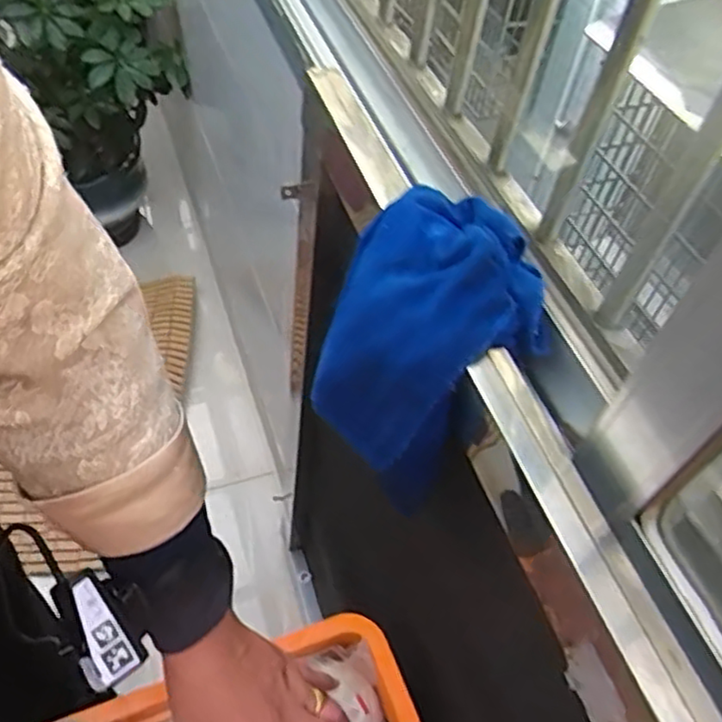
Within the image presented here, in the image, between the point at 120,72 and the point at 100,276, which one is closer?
the point at 100,276

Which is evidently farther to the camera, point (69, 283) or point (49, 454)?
point (49, 454)

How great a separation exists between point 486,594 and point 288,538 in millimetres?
790

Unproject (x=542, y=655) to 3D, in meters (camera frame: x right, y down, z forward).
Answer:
(0.117, 0.189, 0.433)

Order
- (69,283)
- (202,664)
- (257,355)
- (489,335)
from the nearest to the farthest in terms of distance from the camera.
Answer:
(69,283) < (489,335) < (202,664) < (257,355)

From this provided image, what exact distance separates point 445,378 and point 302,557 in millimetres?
871

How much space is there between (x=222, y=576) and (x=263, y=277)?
3.679ft

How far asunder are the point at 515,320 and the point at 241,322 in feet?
3.919

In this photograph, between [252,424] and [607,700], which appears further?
[252,424]

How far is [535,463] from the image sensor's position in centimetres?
34.1

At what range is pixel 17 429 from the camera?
1.205ft

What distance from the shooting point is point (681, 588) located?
1.021ft

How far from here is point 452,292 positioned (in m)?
0.376

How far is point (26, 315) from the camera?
12.19 inches

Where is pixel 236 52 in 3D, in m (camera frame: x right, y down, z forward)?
(-0.191, -0.473, 1.034)

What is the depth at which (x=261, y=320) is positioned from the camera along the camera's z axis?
1.511 meters

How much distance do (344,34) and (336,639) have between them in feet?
2.010

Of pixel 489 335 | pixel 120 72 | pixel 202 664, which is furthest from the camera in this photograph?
pixel 120 72

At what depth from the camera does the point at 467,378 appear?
0.371 meters

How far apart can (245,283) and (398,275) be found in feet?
3.880

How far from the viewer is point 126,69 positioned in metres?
1.255

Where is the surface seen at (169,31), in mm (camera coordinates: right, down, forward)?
(-388, -668, 1363)

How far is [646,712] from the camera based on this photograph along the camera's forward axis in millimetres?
281
